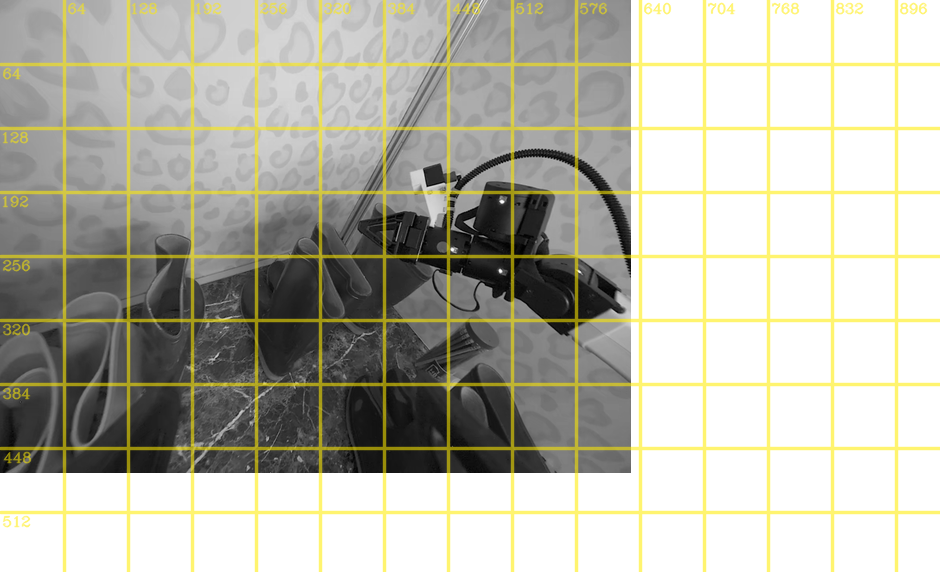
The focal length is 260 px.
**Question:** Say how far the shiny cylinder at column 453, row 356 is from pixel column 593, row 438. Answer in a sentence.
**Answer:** The estimated distance from pixel column 593, row 438 to the shiny cylinder at column 453, row 356 is 30.9cm.

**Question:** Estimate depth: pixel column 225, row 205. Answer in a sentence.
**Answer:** The camera's distance to pixel column 225, row 205 comes out to 58.3cm.

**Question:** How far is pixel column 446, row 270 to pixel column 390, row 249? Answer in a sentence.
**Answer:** The segment joining pixel column 446, row 270 and pixel column 390, row 249 has a length of 8.4cm.

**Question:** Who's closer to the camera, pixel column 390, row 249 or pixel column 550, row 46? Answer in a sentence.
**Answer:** Of pixel column 390, row 249 and pixel column 550, row 46, the shallower in depth is pixel column 390, row 249.

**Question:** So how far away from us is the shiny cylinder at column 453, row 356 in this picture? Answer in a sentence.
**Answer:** The distance between the lens and the shiny cylinder at column 453, row 356 is 64.3cm.

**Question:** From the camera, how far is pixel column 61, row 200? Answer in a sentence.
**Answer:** The distance from the camera to pixel column 61, row 200 is 37.5cm.

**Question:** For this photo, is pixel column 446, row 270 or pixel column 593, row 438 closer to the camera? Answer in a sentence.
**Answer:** Between pixel column 593, row 438 and pixel column 446, row 270, the nearer to the camera turns out to be pixel column 446, row 270.

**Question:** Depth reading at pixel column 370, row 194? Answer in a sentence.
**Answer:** From the lens, pixel column 370, row 194 is about 89.9cm away.

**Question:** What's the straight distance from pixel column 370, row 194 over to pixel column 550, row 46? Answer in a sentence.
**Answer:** distance from pixel column 370, row 194 to pixel column 550, row 46 is roughly 49.3cm

